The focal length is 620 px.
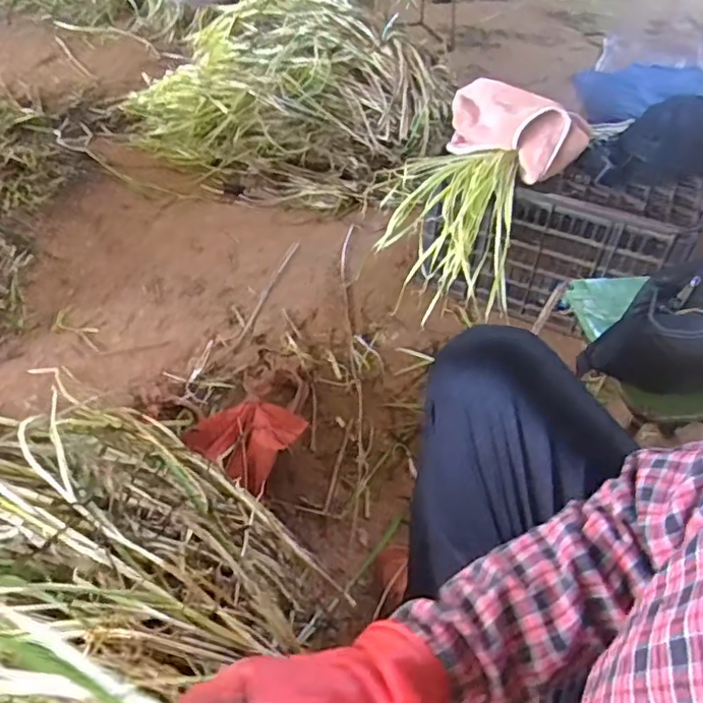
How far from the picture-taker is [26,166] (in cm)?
145.4

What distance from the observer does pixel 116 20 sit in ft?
7.120

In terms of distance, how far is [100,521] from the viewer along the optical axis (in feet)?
1.884

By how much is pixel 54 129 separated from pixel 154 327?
0.854m

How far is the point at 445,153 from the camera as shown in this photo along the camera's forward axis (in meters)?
1.110

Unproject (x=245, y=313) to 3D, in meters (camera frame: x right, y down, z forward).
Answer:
(-0.200, -0.071, 1.178)

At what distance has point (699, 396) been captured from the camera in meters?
0.664

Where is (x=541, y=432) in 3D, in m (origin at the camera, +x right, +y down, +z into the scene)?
(0.150, 0.064, 0.483)

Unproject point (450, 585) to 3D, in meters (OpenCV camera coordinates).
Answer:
(0.063, 0.148, 0.391)

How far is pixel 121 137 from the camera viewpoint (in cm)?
160.0

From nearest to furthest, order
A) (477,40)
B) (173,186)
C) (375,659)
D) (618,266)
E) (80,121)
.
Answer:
(375,659)
(618,266)
(173,186)
(80,121)
(477,40)

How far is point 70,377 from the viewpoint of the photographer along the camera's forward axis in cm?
103.1

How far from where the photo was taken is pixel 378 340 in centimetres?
113.7

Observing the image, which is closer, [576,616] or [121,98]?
[576,616]

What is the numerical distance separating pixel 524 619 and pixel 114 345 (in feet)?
2.952

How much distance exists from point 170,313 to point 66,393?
0.218 metres

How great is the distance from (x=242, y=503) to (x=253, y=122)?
1094 millimetres

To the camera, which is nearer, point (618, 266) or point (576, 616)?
point (576, 616)

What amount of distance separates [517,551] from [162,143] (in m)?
1.467

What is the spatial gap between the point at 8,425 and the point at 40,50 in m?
1.707

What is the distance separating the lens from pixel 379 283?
1236mm

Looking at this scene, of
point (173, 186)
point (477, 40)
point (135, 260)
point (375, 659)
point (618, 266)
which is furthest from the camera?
point (477, 40)
